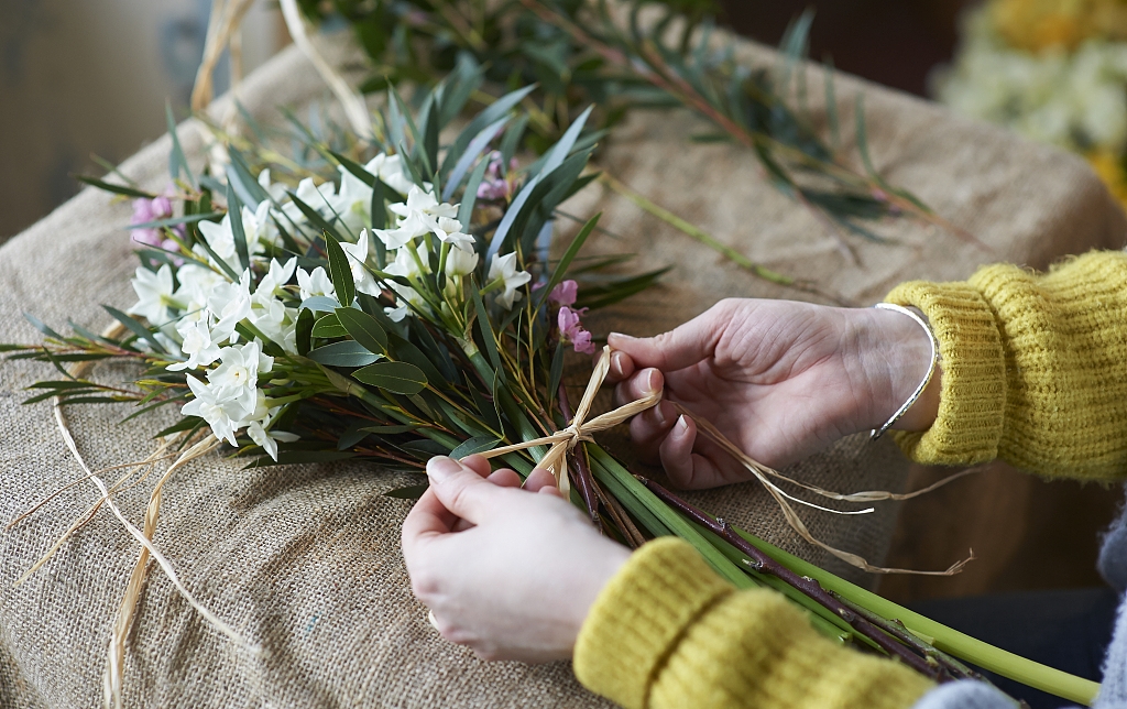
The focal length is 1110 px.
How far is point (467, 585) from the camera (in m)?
0.47
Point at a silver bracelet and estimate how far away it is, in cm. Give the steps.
Location: (926, 378)
Endpoints: (884, 434), (919, 316)
Size in pixels = √((919 − 884)² + (434 − 316)²) = 123 px
Actual size ≈ 6.6 cm
Distance = focal length × actual size ÷ size in pixels = 1110 × 6.6 ÷ 123 = 59.6 cm
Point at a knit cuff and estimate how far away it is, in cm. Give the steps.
Location: (961, 375)
Endpoints: (952, 283), (966, 464)
Size in pixels = √((966 − 952)² + (464 − 283)²) = 182 px
Actual size ≈ 9.1 cm
Distance = focal length × actual size ÷ size in pixels = 1110 × 9.1 ÷ 182 = 55.5 cm
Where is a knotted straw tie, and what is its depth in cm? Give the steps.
Location: (720, 439)
Endpoints: (480, 454), (964, 562)
Size in pixels = √((964 − 480)² + (562 − 454)²) = 496 px
Actual size ≈ 23.8 cm
Distance = focal length × actual size ÷ size in pixels = 1110 × 23.8 ÷ 496 = 53.3 cm
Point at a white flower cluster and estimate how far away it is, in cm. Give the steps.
Location: (264, 302)
Endpoints: (170, 349), (457, 207)
Size in pixels = √((457 − 170)² + (349 − 207)²) = 320 px
Actual size ≈ 14.8 cm
Distance = focal length × actual size ÷ size in pixels = 1110 × 14.8 ÷ 320 = 51.3 cm
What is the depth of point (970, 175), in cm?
78.9
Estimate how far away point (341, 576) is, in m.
0.52
